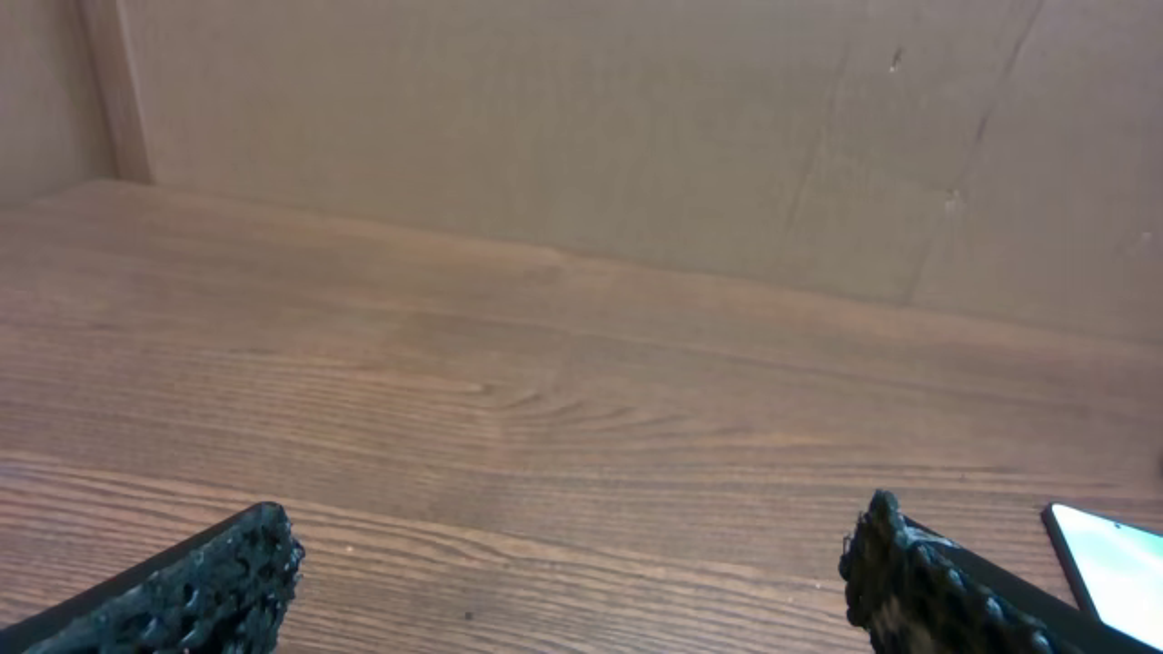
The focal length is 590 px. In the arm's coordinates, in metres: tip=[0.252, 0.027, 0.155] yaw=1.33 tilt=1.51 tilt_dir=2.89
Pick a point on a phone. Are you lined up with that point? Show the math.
Phone: pixel (1109, 551)
Where the gripper would land if lowered vertically: below the picture
Offset right in the picture ≈ 0.330 m
Offset up in the picture ≈ 0.161 m
Picture right, in the arm's axes = (cos(yaw), sin(yaw)) = (cos(1.33), sin(1.33)) = (0.238, 0.971)
Picture up, in the arm's axes = (-sin(yaw), cos(yaw)) = (-0.971, 0.238)
Move = offset right × picture right + offset up × picture up = 0.330 × (0.238, 0.971) + 0.161 × (-0.971, 0.238) = (-0.078, 0.359) m
New position = tip + move = (0.252, 0.027) + (-0.078, 0.359) = (0.174, 0.386) m
Length of the move = √((-0.078)² + 0.359²) = 0.367 m
Lined up (within 0.02 m)? 0.367 ≥ 0.02, so no
